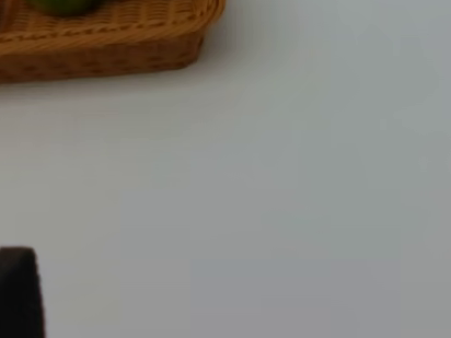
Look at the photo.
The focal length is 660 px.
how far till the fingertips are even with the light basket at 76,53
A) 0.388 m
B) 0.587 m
A
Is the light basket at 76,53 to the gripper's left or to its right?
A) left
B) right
A
